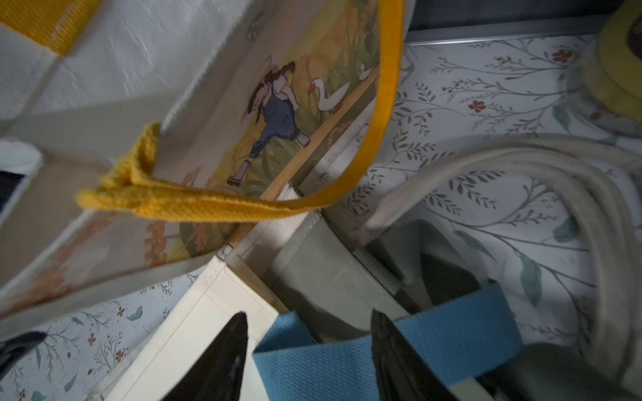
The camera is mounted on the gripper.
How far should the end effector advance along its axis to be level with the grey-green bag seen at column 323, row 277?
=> Approx. 7.7 centimetres.
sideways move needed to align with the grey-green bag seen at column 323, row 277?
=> Right 0.8 centimetres.
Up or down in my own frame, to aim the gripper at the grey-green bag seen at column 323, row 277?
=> Down.
